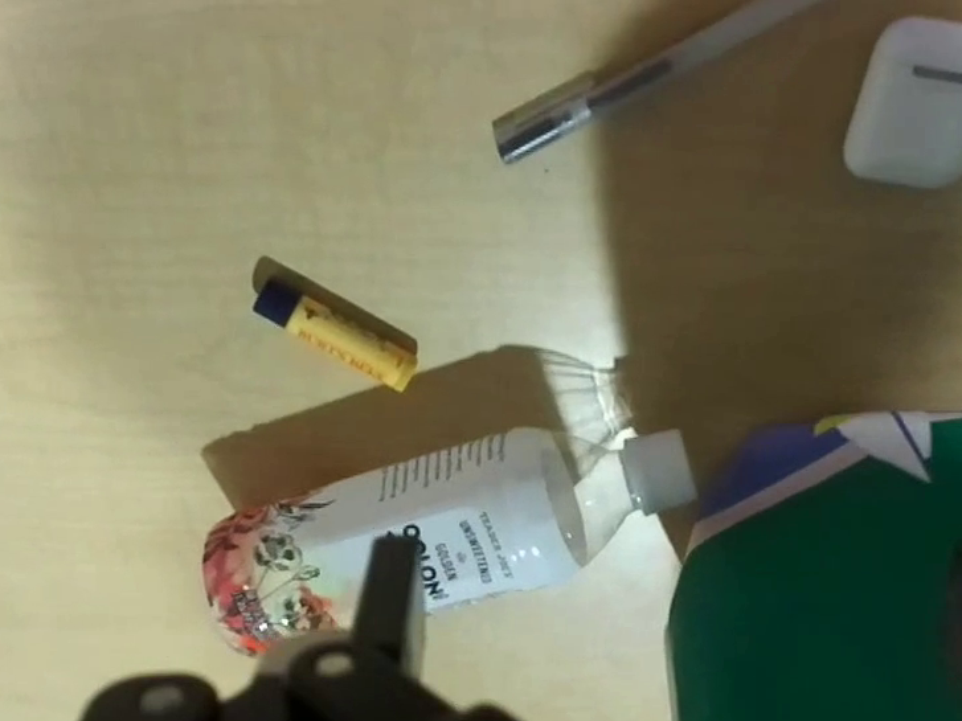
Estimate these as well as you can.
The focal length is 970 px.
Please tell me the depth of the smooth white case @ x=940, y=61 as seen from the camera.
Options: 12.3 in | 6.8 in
12.3 in
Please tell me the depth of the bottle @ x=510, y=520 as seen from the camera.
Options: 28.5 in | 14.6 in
14.6 in
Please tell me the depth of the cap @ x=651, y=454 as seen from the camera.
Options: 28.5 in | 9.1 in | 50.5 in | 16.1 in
16.1 in
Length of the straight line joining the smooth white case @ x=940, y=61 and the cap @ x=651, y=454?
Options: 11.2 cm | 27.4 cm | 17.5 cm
17.5 cm
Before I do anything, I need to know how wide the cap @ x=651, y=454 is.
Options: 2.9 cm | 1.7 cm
2.9 cm
